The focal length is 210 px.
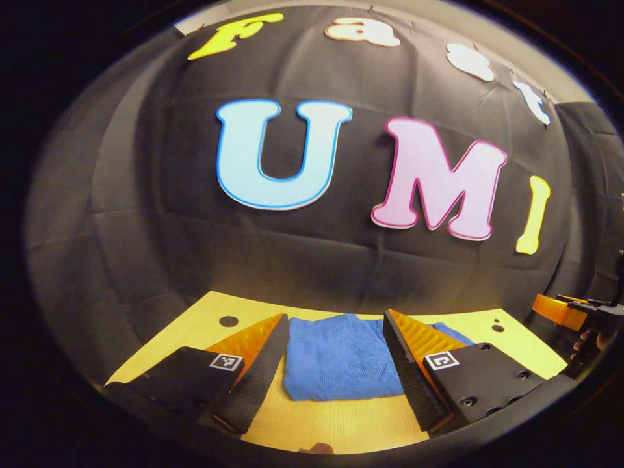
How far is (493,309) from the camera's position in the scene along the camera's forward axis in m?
0.51

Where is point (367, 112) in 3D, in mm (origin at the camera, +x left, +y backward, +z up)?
(-130, -428, 352)

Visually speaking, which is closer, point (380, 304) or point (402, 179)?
point (402, 179)

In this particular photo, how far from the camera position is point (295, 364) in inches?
14.17

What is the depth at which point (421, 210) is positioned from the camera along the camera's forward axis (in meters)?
0.46

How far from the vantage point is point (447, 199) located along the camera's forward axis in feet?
1.44

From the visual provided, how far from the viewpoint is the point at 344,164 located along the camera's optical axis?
1.544ft

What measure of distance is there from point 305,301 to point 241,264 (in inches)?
9.04

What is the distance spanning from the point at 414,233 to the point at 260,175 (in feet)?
1.42

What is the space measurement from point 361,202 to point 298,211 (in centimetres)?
16.0

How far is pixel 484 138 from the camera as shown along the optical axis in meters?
0.37

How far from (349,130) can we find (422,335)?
0.50m

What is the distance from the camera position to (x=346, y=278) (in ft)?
1.81

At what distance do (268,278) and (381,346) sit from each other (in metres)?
0.38

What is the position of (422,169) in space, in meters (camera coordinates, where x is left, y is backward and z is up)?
(-0.266, -0.433, 0.183)

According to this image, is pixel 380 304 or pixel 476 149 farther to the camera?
pixel 380 304

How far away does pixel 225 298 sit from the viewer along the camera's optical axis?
2.081 feet

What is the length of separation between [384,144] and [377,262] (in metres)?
0.34

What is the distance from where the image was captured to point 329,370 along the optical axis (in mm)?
348

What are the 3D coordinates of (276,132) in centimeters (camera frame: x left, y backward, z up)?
(9.9, -47.7, 29.9)
